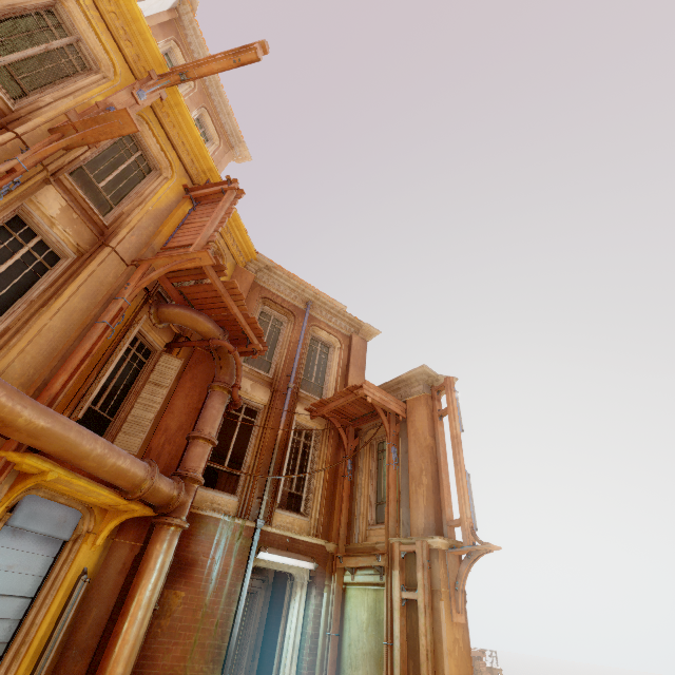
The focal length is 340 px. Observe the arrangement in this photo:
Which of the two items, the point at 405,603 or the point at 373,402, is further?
the point at 373,402

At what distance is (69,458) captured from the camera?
5.07 m

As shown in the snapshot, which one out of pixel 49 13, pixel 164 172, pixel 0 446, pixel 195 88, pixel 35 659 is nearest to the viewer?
pixel 0 446

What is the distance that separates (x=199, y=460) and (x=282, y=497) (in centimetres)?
1422

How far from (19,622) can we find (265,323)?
911 cm

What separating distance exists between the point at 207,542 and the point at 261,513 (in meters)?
1.39

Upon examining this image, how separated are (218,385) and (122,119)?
587cm

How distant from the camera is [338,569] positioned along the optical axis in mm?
8938

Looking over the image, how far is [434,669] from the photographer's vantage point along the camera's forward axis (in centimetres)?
627

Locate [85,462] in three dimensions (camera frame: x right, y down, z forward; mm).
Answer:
(-3913, 1944, 5250)

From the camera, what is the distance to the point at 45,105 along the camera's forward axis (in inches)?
245

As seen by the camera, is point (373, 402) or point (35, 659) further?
point (373, 402)

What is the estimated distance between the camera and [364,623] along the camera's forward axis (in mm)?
7953

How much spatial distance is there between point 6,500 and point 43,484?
0.61m

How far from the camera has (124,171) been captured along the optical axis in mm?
8211

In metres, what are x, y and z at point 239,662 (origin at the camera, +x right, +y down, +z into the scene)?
(-2.64, 8.79, 9.12)

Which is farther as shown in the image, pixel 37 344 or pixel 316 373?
pixel 316 373

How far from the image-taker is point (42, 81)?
6305mm

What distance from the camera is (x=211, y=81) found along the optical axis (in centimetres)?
1470

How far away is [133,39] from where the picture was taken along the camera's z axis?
25.8 ft

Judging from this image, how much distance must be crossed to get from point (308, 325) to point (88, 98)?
8686 mm

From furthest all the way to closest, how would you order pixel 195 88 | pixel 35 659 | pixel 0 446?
pixel 195 88 → pixel 35 659 → pixel 0 446

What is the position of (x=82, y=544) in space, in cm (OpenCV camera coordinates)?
(-467, 380, 619)
